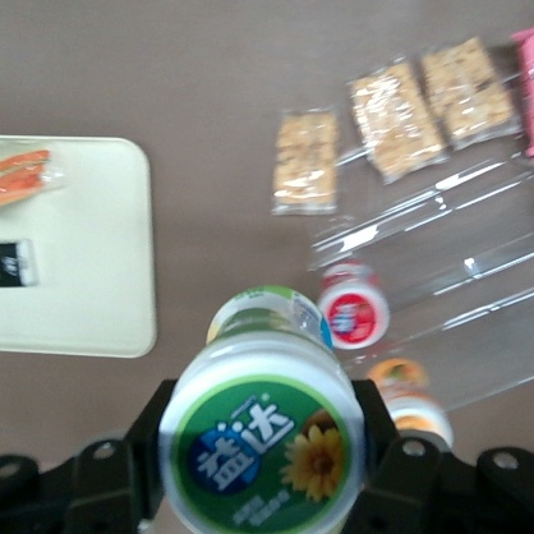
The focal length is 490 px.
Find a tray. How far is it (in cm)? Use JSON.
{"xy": [82, 280], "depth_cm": 59.9}
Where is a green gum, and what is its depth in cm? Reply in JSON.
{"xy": [262, 441], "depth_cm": 12.3}
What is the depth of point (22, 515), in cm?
9.4
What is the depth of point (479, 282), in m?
0.566
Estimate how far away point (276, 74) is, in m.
0.538
